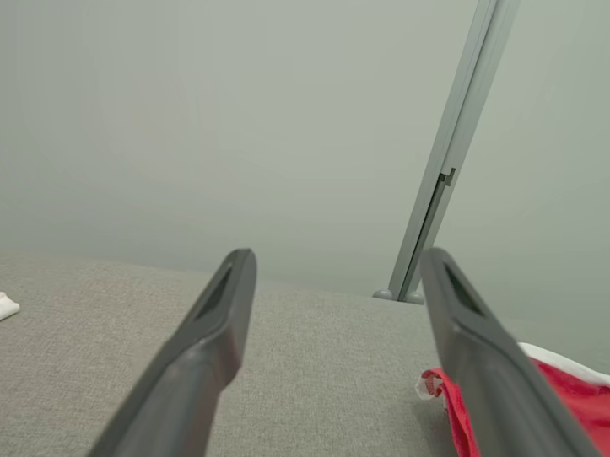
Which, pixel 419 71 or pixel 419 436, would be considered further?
pixel 419 71

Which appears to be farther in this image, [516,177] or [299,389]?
[516,177]

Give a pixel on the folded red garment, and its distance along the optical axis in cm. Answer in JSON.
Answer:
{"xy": [601, 424], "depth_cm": 27.4}

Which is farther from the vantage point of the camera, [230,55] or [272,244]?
[272,244]

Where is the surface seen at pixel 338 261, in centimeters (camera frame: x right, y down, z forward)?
(6.5, 6.4, 79.0)

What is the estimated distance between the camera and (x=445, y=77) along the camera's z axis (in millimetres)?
679

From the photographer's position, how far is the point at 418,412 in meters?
0.315

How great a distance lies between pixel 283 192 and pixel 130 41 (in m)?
0.324

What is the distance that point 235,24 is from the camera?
0.636 m

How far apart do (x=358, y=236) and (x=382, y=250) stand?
5.8cm

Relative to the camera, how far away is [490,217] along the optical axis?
78.3 centimetres

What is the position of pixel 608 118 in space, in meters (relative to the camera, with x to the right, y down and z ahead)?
(0.569, -0.208, 0.715)

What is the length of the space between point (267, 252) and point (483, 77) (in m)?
0.493

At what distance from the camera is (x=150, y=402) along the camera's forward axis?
0.217 feet

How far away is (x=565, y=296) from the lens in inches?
33.72

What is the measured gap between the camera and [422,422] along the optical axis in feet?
1.008

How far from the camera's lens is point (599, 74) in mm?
685

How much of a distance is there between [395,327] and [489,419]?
39.1 cm
